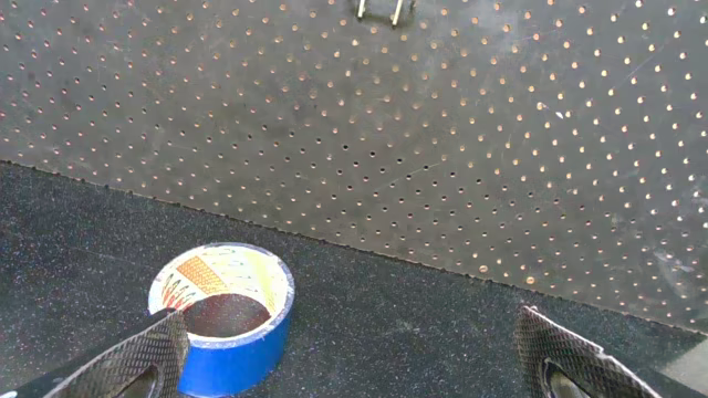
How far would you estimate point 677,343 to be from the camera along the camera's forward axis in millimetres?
368

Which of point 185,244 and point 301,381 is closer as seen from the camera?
point 301,381

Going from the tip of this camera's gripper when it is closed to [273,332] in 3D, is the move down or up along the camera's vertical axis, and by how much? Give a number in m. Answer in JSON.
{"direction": "down", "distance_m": 0.049}

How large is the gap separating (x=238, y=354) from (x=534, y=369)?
0.167 meters

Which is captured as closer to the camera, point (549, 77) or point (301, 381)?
point (301, 381)

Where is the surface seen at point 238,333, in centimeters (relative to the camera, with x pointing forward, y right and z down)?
(26.3, -8.3, 9.6)

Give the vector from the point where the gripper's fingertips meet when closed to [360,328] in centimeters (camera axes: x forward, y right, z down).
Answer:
(19.3, 0.6, 7.2)

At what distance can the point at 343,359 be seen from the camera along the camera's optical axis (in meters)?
0.265

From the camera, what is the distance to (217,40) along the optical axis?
12.25 inches

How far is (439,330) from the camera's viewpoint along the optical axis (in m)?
0.311

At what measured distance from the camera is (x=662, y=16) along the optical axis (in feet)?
0.907

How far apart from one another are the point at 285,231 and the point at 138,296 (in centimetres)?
14.8

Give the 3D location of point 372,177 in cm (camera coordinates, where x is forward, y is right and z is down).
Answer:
(34.9, 2.0, -2.4)

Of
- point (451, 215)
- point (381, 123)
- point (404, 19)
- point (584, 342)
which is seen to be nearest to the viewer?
point (584, 342)

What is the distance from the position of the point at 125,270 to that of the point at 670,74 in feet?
1.538

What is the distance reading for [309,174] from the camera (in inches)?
13.90

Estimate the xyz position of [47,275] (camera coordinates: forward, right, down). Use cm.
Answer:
(26.8, -22.8, 5.5)

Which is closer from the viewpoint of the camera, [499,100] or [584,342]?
[584,342]

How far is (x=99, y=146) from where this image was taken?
360 mm

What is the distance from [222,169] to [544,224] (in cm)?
32.2

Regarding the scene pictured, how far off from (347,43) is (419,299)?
0.237 metres

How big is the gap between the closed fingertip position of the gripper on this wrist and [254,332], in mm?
133

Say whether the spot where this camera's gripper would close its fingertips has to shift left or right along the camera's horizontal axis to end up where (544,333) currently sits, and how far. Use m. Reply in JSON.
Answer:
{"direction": "right", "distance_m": 0.044}

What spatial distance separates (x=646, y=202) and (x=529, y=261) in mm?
117

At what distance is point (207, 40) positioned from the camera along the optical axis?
1.023 feet

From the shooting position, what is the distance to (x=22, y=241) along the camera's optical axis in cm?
29.1

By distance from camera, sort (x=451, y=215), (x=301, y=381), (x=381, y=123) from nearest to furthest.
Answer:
1. (x=301, y=381)
2. (x=381, y=123)
3. (x=451, y=215)
